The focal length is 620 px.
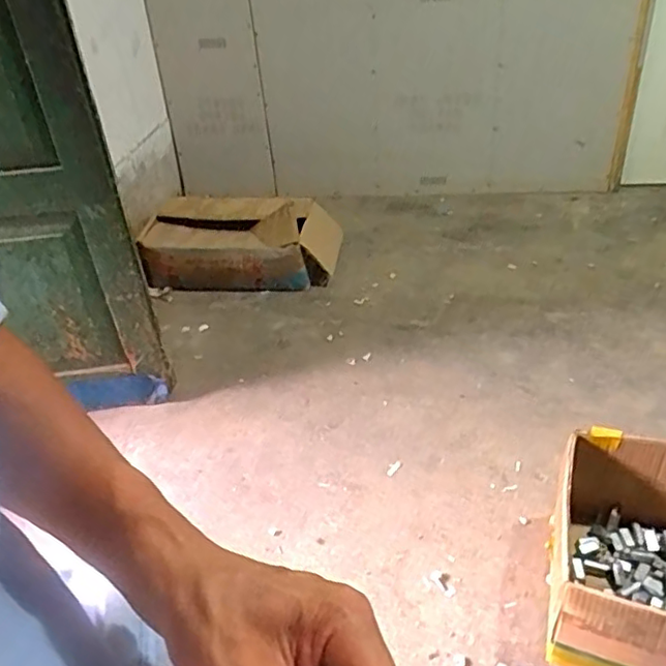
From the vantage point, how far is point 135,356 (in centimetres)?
132.4

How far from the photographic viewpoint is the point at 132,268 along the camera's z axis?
4.044 ft

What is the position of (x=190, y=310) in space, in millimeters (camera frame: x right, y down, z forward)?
(-404, -63, 1767)

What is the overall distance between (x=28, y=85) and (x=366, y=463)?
0.905 meters

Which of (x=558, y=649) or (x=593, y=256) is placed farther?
(x=593, y=256)

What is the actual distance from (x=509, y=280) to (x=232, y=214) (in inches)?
32.93

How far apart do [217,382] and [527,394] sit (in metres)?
0.726

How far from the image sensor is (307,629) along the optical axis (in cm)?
25.4

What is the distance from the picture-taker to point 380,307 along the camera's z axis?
1.715 meters

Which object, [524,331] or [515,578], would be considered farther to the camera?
[524,331]

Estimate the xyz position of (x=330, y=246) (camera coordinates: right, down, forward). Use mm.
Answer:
(-8, -252, 1816)

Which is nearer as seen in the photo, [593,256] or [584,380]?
[584,380]

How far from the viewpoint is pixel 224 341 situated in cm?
164.2

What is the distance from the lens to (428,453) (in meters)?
1.249

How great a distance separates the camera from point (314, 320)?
166.5 cm

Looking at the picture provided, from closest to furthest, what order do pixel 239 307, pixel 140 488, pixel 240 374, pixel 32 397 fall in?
pixel 140 488, pixel 32 397, pixel 240 374, pixel 239 307

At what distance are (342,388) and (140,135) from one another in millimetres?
1184

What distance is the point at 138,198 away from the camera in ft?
6.734

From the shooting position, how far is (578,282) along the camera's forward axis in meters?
1.683

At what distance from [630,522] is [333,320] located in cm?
86.2

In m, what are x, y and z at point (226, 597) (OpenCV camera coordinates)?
(-0.045, 0.111, 0.262)

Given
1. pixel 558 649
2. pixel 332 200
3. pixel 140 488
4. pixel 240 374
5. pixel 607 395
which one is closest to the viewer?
pixel 140 488

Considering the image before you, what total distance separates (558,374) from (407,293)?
1.602 feet
